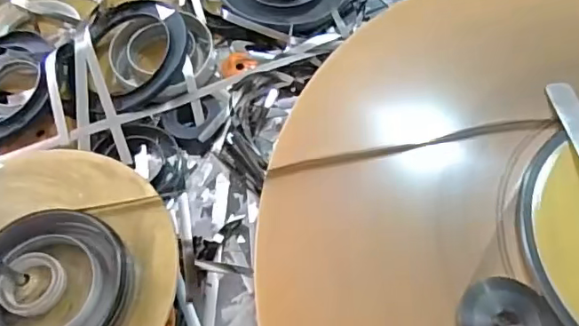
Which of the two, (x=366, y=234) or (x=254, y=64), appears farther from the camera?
(x=254, y=64)

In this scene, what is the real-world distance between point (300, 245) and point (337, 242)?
3.7cm

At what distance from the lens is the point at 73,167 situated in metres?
0.598

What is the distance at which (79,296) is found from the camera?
524mm

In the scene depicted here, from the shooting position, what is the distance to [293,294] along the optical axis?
51.2 centimetres

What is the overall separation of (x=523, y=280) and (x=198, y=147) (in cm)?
38.8

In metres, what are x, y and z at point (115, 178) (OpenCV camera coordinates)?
(-0.189, 0.017, 0.589)

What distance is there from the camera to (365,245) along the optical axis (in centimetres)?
53.5

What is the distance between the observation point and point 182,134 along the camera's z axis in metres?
0.660

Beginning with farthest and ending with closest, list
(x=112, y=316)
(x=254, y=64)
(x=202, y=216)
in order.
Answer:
(x=254, y=64)
(x=202, y=216)
(x=112, y=316)

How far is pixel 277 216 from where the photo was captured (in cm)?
54.9

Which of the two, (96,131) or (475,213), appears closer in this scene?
(475,213)

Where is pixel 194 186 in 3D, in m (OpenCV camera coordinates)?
(-0.111, 0.028, 0.635)

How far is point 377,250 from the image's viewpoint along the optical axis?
53.2 centimetres

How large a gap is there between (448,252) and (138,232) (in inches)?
12.32

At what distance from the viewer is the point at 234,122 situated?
2.183 ft

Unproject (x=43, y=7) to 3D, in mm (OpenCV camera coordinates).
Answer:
(-339, -214, 737)

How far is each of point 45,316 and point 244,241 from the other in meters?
0.208

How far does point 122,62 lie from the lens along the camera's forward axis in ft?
2.342

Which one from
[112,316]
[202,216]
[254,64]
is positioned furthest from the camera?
[254,64]

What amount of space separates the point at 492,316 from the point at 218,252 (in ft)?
0.941

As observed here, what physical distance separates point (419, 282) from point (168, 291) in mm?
243

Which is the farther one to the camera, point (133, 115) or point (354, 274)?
point (133, 115)
